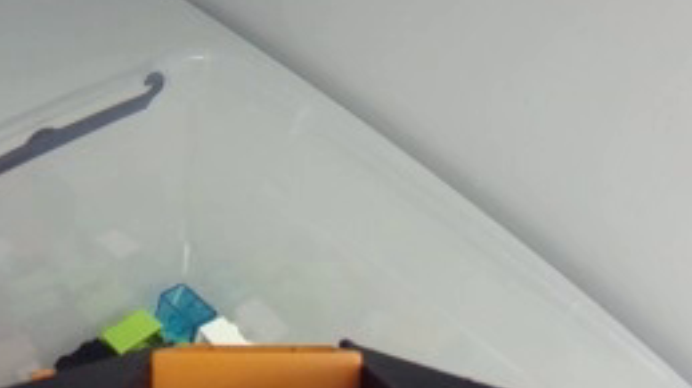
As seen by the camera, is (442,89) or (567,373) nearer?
(567,373)

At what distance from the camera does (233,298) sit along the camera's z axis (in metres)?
0.341

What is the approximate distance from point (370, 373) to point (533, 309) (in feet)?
0.516

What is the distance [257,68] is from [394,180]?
0.401 meters

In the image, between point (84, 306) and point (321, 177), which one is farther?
point (84, 306)

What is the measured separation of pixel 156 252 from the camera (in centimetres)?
32.8

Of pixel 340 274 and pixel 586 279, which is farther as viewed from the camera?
pixel 586 279

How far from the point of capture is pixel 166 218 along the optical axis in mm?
323

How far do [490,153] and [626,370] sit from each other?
1.072 ft

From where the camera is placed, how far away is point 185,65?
0.278 m

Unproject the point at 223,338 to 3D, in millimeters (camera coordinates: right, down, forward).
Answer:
(-70, 83, 338)

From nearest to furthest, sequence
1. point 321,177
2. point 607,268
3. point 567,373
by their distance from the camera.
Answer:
1. point 567,373
2. point 321,177
3. point 607,268

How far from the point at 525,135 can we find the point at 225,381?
1.436ft

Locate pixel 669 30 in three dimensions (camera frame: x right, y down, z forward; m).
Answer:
(0.228, -0.112, 0.371)

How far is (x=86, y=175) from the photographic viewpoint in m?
0.264

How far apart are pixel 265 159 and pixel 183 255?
100 mm

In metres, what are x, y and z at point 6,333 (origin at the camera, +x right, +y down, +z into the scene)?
(-0.166, 0.070, 0.261)

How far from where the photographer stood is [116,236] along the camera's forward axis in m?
0.298

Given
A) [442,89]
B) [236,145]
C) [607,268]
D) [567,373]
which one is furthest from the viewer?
[442,89]

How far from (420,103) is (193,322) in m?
0.303

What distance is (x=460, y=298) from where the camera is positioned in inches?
9.70

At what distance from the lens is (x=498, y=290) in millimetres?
235

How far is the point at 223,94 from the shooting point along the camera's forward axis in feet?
0.941
